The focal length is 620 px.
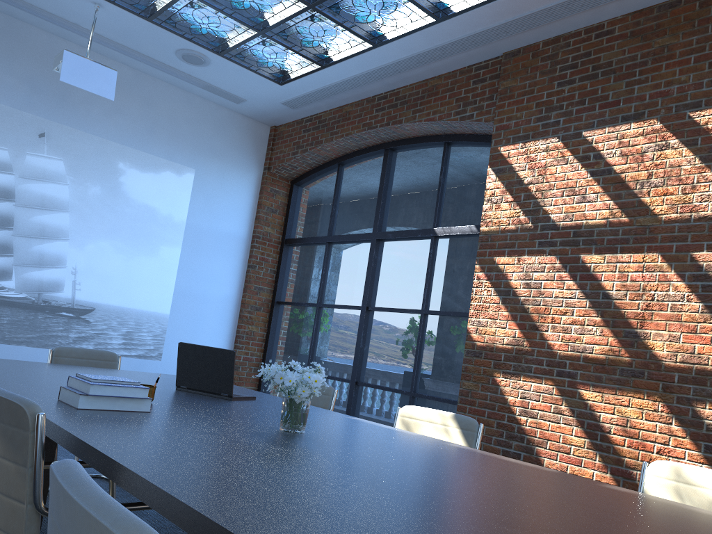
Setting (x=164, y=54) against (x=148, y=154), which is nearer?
(x=164, y=54)

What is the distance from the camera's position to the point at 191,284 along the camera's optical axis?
755 centimetres

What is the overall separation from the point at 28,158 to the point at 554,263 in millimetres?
5260

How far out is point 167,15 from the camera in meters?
5.73

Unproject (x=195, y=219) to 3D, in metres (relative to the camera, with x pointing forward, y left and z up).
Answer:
(7.56, 1.97, 0.89)

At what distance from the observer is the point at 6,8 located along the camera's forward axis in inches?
238

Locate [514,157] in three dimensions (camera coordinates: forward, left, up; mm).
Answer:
(5191, -1333, 1130)

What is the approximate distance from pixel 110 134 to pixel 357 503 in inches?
253

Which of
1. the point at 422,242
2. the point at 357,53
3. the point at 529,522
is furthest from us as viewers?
the point at 422,242

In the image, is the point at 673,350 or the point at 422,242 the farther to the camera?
the point at 422,242

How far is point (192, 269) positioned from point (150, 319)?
0.80 m

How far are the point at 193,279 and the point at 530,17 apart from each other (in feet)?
15.6

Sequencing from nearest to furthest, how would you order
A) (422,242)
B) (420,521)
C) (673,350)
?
1. (420,521)
2. (673,350)
3. (422,242)

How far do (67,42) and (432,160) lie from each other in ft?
13.4

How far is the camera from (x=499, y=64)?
218 inches

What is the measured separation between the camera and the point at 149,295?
23.6 ft

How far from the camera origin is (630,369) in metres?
4.17

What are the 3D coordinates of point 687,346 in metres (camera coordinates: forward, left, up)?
(3.93, -2.11, -0.35)

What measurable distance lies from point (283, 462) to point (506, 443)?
3249 millimetres

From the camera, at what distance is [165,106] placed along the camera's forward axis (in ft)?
23.9

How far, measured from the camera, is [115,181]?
272 inches

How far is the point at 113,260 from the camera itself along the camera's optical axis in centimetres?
692

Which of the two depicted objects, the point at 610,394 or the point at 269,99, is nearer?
the point at 610,394
